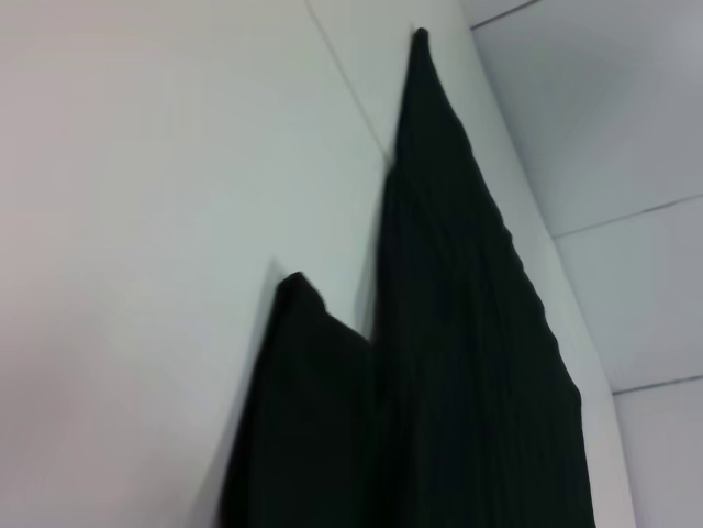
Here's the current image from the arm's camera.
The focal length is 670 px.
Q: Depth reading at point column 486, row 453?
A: Approx. 45.0 cm.
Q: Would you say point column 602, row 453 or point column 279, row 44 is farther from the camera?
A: Point column 602, row 453.
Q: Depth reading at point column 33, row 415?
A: Approx. 15.0 cm.
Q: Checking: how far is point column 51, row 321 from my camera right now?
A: Approx. 16.2 cm.
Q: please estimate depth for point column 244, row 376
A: Approx. 22.9 cm.
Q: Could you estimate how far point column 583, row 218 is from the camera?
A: Approx. 109.6 cm.
